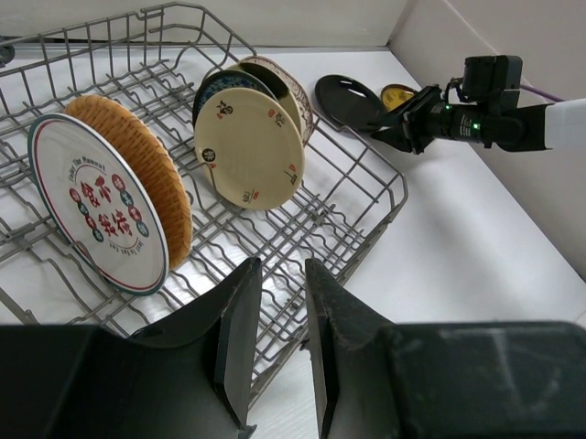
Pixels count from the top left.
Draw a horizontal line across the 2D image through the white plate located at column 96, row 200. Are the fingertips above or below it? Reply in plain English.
The fingertips appear below the white plate located at column 96, row 200 in the 2D image.

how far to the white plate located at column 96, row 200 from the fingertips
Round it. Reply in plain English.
The white plate located at column 96, row 200 sits 25 centimetres from the gripper's fingertips.

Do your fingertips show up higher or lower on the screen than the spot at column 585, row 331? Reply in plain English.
The fingertips are higher in the photo.

